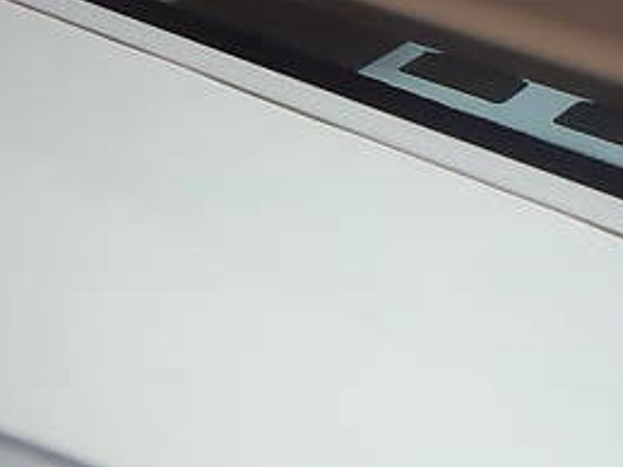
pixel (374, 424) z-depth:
22.9 cm
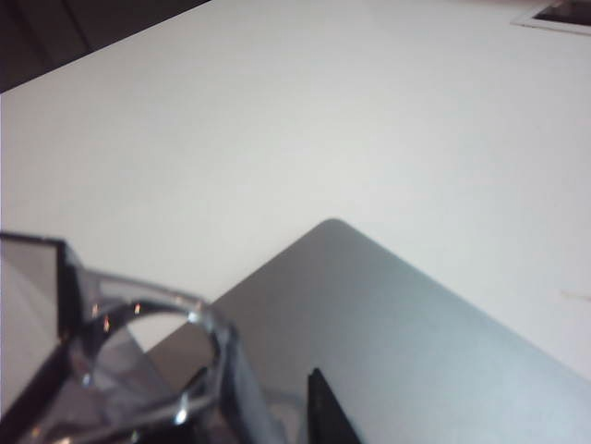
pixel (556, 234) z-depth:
22.1 cm
